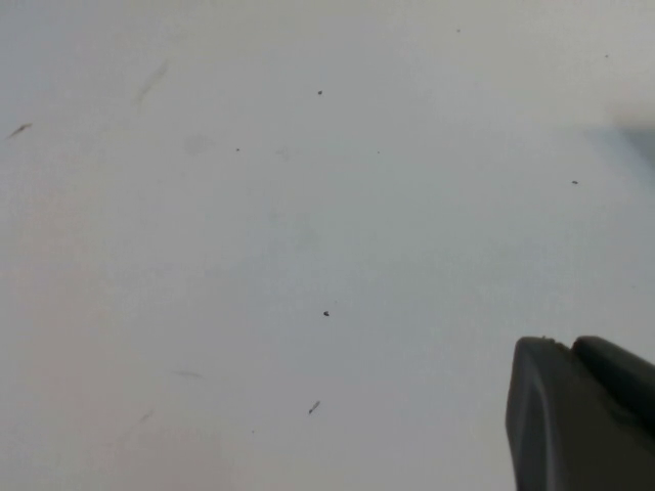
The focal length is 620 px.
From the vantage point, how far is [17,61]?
509 millimetres

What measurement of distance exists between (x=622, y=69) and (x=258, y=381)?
33.0 cm

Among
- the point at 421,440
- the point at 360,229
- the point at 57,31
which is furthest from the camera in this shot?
the point at 57,31

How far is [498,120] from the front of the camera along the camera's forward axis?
1.321 feet

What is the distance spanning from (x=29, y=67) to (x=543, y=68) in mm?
397

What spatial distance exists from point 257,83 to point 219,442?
27.8cm

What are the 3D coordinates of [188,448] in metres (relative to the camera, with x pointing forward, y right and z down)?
(0.271, -0.059, 0.085)

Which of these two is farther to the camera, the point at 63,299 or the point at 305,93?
the point at 305,93

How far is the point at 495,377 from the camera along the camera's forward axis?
0.913 feet

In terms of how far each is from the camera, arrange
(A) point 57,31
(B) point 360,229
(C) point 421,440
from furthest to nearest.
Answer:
(A) point 57,31 → (B) point 360,229 → (C) point 421,440

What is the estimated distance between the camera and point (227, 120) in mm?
427

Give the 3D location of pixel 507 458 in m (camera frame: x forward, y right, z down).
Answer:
(0.252, 0.074, 0.083)

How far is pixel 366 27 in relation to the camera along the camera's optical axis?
495 millimetres

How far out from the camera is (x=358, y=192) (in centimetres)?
37.0

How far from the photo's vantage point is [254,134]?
1.356ft

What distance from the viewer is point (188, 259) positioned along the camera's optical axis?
348mm

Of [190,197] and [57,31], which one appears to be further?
[57,31]

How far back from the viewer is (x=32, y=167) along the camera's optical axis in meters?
0.412

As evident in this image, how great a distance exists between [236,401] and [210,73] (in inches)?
11.03

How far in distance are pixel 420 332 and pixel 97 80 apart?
332 mm

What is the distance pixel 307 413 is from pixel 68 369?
0.124 m

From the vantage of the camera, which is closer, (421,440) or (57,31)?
(421,440)

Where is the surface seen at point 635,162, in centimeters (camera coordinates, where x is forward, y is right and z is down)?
(36.6, 18.3, -5.4)
